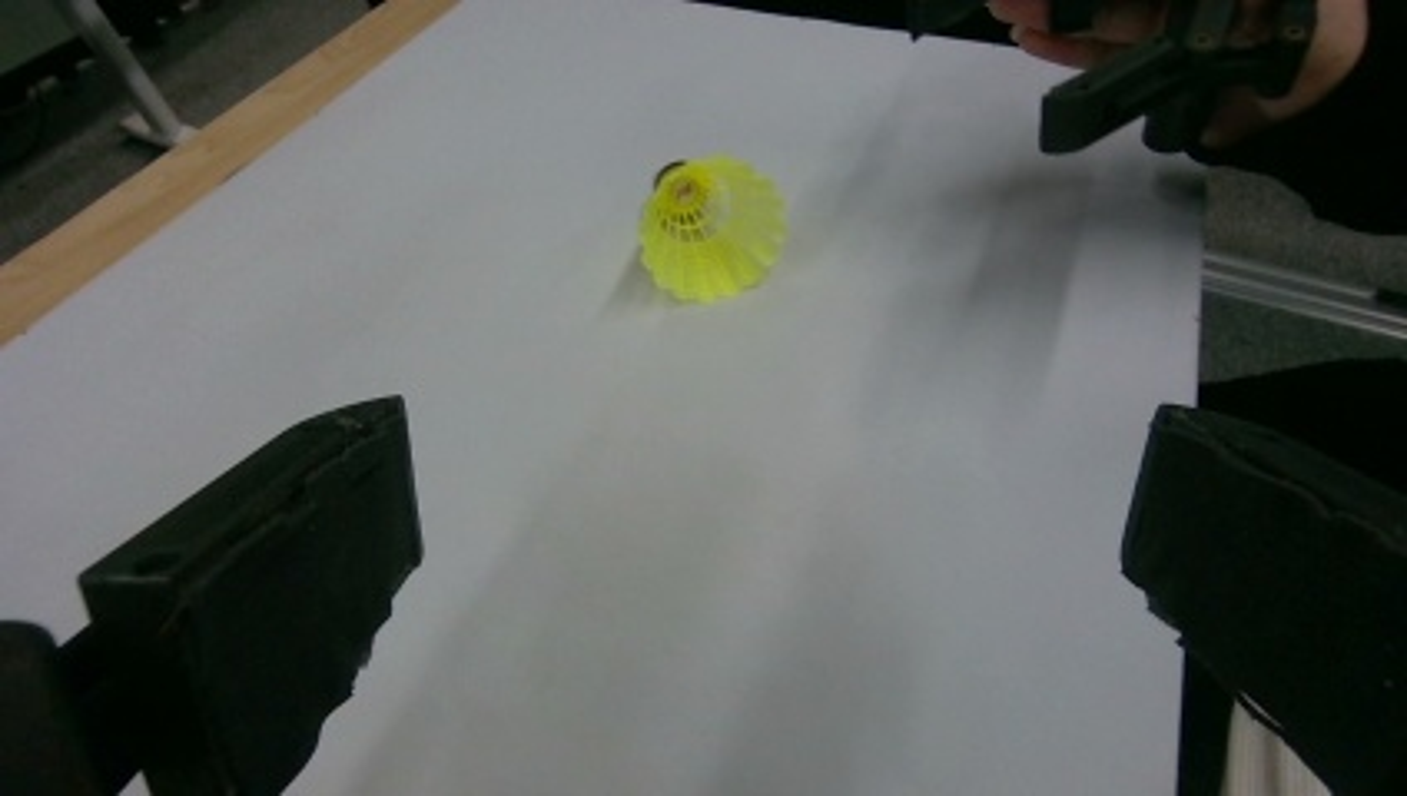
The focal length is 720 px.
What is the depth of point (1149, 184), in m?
0.37
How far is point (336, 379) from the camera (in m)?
0.31
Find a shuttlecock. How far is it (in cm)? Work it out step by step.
Position in the image: (715, 230)
Endpoints: (638, 230), (784, 230)
Span in pixels = 784 - 638 = 146 px
Actual span ≈ 6.5 cm
Distance from the camera = focal length · actual span / span in pixels = 720 · 6.5 / 146 = 32.1 cm
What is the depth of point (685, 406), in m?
0.29
